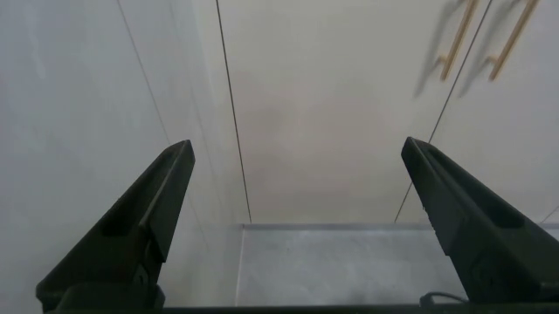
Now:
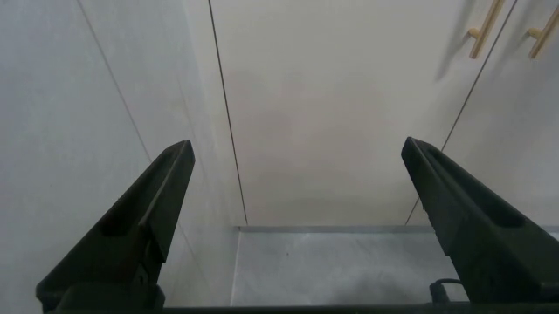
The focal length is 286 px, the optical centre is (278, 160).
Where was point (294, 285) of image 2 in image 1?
[293, 277]
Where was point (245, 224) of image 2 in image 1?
[249, 221]
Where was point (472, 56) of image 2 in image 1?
[443, 78]
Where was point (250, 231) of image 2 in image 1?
[253, 229]
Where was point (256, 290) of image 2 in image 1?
[259, 282]
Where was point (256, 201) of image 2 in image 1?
[258, 202]
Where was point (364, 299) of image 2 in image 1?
[356, 289]
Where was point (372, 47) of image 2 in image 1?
[358, 70]
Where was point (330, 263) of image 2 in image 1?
[326, 258]
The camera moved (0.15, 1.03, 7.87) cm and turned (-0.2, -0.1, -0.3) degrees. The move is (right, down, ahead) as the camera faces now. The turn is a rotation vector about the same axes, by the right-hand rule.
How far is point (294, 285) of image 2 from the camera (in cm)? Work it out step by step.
Match in image 1: (293, 277)
Lens distortion: small
Corrected for the turn = (293, 277) rotated by (0.2, 0.1, 0.3) degrees = (293, 276)
Shift in y = 276 − 285 = -9 px, too small to triangulate
Depth by eye ≈ 69.0 cm
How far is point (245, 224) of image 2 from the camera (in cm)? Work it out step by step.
Match in image 1: (249, 221)
Lens distortion: small
Corrected for the turn = (249, 221) rotated by (0.2, 0.1, 0.3) degrees = (249, 220)
Shift in x = 249 − 245 = 4 px, too small to triangulate
Depth by eye ≈ 74.1 cm
